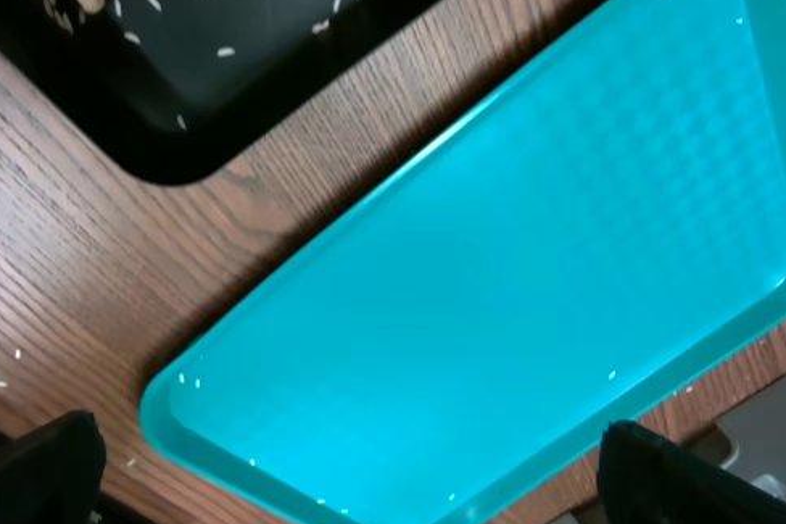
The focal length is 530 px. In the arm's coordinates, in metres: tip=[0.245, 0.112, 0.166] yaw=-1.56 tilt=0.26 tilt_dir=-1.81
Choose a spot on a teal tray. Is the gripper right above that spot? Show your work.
Teal tray: at (596, 239)
Where the gripper would land: (258, 143)
Offset right in the image ≈ 0.199 m
Offset up in the image ≈ -0.073 m
Image right, in the arm's axes = (cos(yaw), sin(yaw)) = (cos(-1.56), sin(-1.56)) = (0.011, -1.000)
Image up, in the arm's axes = (-sin(yaw), cos(yaw)) = (1.000, 0.011)
Move = offset right × image right + offset up × image up = 0.199 × (0.011, -1.000) + (-0.073) × (1.000, 0.011) = (-0.071, -0.200) m
Goal = tip + move = (0.245, 0.112) + (-0.071, -0.200) = (0.174, -0.088) m
Distance to move = √((-0.071)² + (-0.200)²) = 0.212 m
Lined up (within 0.02 m)? 0.212 ≥ 0.02, so no
